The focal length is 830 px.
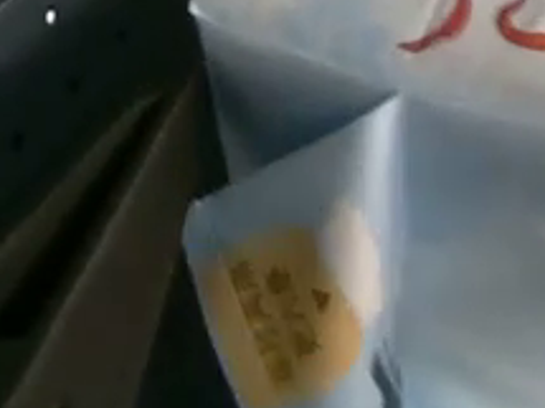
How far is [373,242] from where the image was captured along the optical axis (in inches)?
4.79

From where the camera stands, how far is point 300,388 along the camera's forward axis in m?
0.133

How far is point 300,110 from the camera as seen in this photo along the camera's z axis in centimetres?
12.6

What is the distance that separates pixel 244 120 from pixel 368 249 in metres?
0.030

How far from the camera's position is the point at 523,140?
0.111m

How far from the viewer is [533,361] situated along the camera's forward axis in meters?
0.150

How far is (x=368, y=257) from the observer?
0.402 feet

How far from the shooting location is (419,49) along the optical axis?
0.115 metres

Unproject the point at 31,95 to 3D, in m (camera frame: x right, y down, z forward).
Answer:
(-0.061, -0.029, 0.236)

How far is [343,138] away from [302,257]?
1.9 centimetres

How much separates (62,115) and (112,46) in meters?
0.027

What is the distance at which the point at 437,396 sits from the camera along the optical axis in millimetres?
165

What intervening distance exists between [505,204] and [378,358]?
0.109 feet

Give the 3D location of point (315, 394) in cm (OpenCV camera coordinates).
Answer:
(0.7, 2.9, 13.2)

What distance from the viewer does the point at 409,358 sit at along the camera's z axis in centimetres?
15.6

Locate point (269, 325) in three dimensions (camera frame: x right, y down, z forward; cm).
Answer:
(0.0, 1.8, 13.0)

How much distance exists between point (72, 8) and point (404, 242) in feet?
0.473
